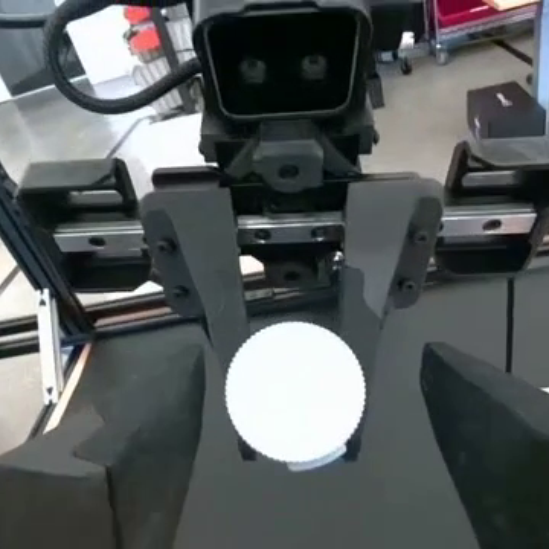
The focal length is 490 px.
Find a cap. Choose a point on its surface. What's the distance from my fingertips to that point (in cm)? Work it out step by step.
Where the fingertips would meet: at (312, 361), depth ≈ 10.9 cm
Cap: at (295, 392), depth ≈ 9.7 cm
Forward = object depth - fingertip depth = 9.7 - 10.9 = -1.2 cm
Right of the fingertips ≈ -0.4 cm
Down from the fingertips ≈ 0.4 cm
Distance = √(forward² + right² + down²) = √((-1.2)² + (-0.4)² + 0.4²) = 1.3 cm
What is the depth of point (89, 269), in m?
0.196
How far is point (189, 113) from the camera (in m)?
2.566
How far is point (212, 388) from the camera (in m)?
0.582
